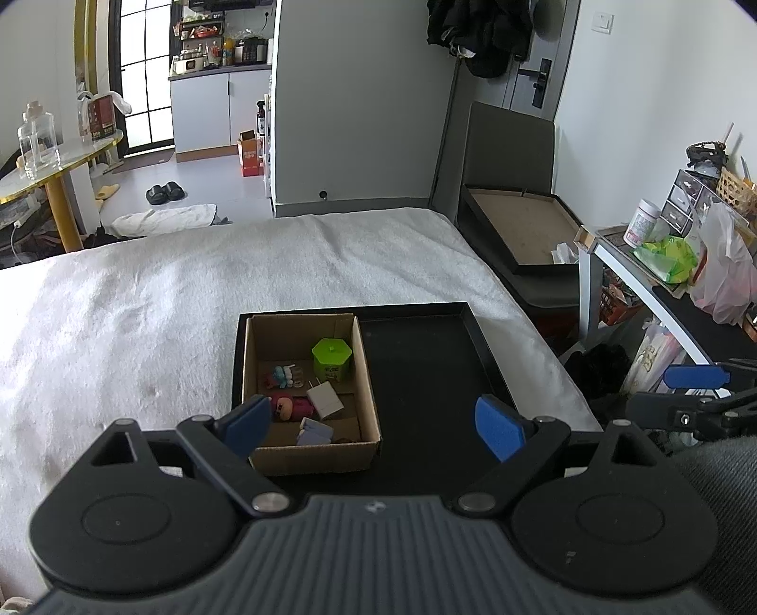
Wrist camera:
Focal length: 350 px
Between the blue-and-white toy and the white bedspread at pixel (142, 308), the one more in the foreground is the blue-and-white toy.
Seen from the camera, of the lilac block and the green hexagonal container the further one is the green hexagonal container.
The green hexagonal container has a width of 0.050 m.
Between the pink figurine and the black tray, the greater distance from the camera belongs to the black tray.
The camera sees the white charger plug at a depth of 0.450 m.
